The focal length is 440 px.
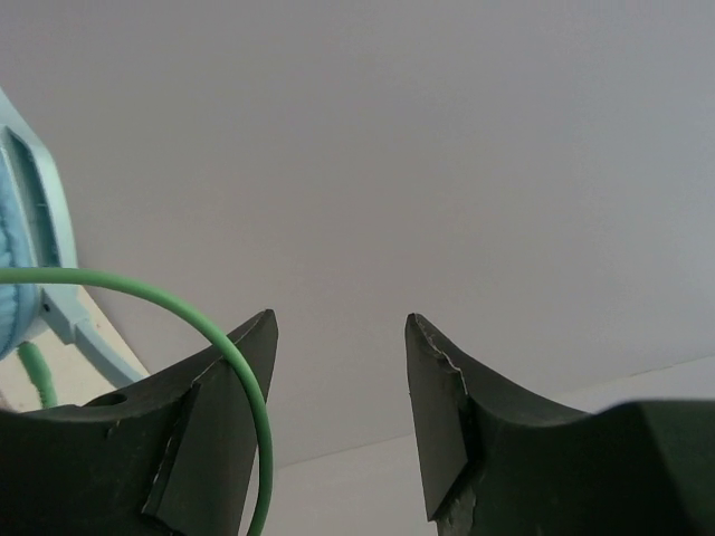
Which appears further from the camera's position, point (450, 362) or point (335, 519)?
point (335, 519)

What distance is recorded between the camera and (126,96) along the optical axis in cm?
50.3

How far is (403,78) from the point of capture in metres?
0.494

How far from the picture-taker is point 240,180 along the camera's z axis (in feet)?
1.801

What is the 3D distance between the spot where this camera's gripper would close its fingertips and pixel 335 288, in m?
0.474

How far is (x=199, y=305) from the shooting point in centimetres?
63.7

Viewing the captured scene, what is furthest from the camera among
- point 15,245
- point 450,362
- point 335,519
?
point 335,519

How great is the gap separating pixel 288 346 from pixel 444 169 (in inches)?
13.66

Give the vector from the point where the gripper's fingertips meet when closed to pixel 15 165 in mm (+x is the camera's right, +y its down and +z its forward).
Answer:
(-119, -56, 8)

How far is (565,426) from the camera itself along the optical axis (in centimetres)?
4.1

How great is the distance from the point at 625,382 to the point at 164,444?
80.0 cm

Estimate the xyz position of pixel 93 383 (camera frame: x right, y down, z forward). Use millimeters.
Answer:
(-353, 145, 577)

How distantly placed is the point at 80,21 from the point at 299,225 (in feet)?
1.064

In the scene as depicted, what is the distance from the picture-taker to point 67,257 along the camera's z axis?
174 millimetres

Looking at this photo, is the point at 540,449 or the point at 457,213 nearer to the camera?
the point at 540,449

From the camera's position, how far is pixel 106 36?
474 millimetres

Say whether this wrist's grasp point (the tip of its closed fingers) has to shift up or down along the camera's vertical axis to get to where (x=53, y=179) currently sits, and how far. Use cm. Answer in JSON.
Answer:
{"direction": "up", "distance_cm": 5.4}

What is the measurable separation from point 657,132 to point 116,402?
64.2cm

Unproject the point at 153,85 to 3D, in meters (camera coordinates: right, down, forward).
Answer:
(-0.234, -0.217, 0.497)

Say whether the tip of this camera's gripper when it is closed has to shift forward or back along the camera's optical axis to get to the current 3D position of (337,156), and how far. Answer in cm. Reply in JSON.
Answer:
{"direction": "forward", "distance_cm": 38.5}

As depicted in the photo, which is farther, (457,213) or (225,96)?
(457,213)

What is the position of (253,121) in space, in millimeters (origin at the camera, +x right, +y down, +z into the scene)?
(-124, -182, 515)

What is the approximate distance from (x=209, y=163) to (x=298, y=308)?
234 mm

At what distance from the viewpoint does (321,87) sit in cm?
49.8

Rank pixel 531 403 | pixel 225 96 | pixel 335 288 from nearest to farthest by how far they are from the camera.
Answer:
pixel 531 403 → pixel 225 96 → pixel 335 288

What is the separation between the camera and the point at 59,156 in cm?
53.6

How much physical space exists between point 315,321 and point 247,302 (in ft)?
0.337
